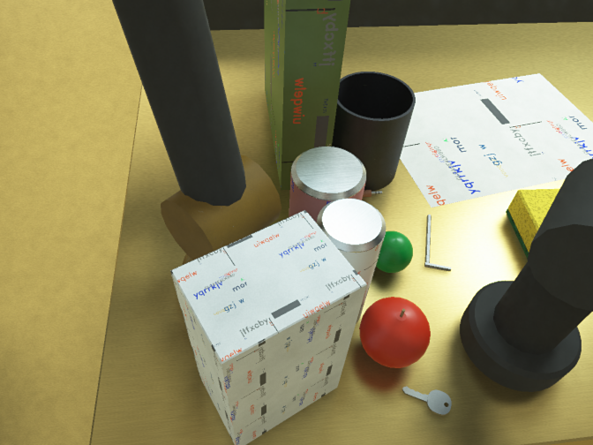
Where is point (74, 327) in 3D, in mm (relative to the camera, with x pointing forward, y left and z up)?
(1440, 668, -315)

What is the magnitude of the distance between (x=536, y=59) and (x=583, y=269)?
1.936ft

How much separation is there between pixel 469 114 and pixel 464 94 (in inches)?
1.81

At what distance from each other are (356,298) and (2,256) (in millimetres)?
1646

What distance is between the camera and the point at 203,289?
0.282 m

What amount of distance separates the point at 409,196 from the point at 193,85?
339 millimetres

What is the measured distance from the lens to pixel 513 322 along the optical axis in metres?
0.398

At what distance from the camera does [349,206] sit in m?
0.374

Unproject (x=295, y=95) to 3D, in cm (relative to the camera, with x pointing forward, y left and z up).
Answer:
(46.5, 0.1, 12.3)

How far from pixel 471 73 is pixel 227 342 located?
64.2 cm

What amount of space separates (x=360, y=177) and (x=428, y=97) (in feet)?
1.136

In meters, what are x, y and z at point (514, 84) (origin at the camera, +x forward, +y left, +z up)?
(0.728, -0.331, 0.209)

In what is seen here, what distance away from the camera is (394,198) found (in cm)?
56.6

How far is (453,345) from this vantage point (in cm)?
44.8

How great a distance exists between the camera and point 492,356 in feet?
1.338

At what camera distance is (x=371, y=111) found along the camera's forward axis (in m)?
0.584

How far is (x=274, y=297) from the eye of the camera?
28.1cm

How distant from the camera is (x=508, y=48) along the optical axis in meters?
0.795
